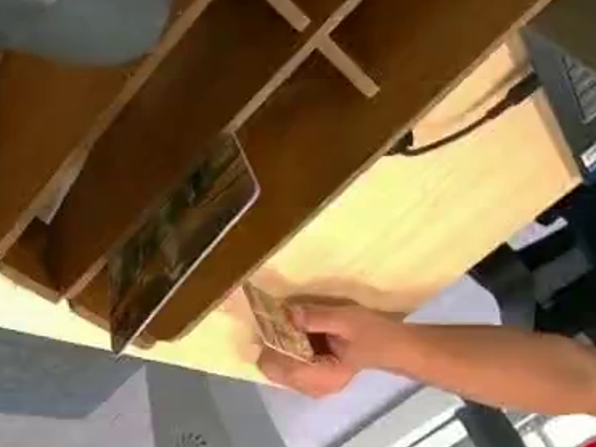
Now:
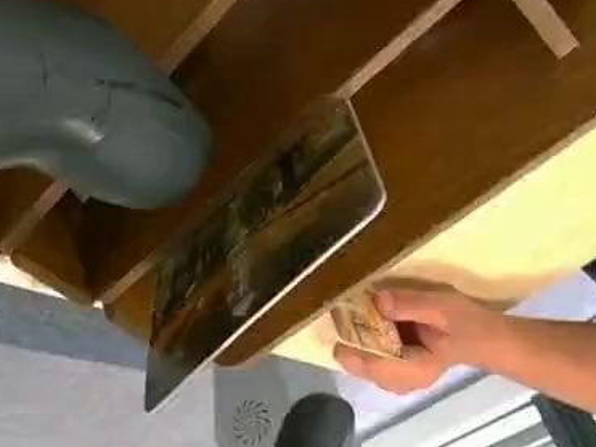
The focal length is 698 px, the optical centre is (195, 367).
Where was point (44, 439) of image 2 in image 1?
out of view
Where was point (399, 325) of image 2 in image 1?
[310, 336]
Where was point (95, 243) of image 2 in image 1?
[56, 258]
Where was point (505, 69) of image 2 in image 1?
[337, 107]
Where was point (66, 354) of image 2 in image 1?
[4, 412]
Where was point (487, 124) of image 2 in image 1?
[330, 144]
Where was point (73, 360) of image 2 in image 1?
[11, 418]
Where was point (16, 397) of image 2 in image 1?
out of view
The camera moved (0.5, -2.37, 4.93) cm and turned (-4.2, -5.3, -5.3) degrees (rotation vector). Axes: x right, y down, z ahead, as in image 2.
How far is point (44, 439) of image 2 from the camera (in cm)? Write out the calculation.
Match in image 1: out of view, so can't triangulate
Depth ≈ 245.2 cm
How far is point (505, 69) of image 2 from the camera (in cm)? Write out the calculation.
Match in image 1: (337, 107)
Lens distortion: small
Corrected for the turn = (337, 107) rotated by (4.2, 5.3, 5.3) degrees = (439, 58)
Parallax in x = 439 − 505 = -66 px
Pixels from centre = 439 − 195 = 244 px
Depth = (focal length × move right − pixels from centre × move ahead) ÷ parallax = (698 × 0.5 − 244 × 4.93) ÷ (-66) = (349 − 1202.92) ÷ (-66) = -853.92 ÷ (-66) = 12.9 cm
